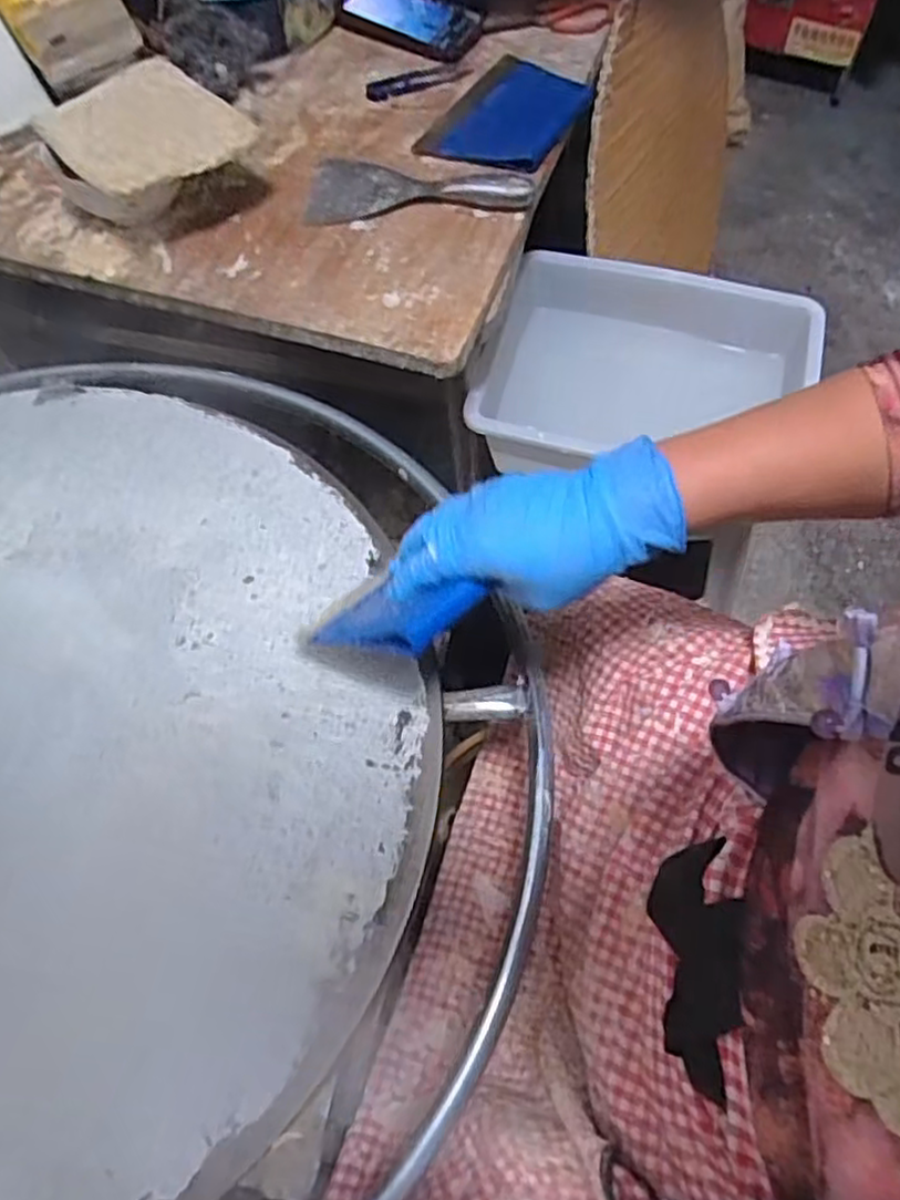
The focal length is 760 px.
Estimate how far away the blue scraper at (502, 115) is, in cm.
80.9
